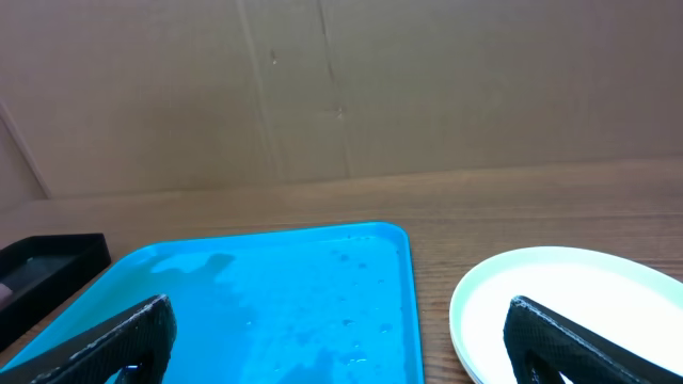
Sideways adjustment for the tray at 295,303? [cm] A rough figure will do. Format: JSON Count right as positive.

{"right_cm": -5}

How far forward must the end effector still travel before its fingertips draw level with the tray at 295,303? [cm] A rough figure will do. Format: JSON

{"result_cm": 22}

